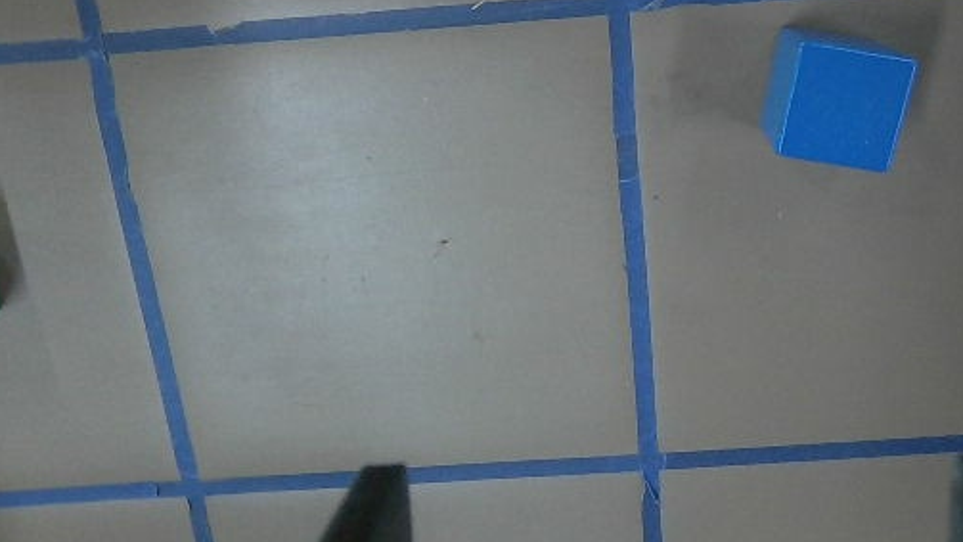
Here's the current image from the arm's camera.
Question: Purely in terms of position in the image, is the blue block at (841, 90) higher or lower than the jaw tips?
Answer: Higher

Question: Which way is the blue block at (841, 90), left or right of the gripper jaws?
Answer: Right

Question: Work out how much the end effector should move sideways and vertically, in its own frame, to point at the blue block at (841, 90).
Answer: Right by 8.2 centimeters, up by 6.3 centimeters

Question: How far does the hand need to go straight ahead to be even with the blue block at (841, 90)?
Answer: Approximately 21.1 centimeters

